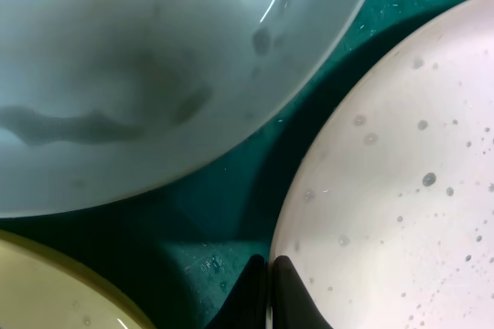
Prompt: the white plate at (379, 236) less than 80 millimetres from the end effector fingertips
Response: yes

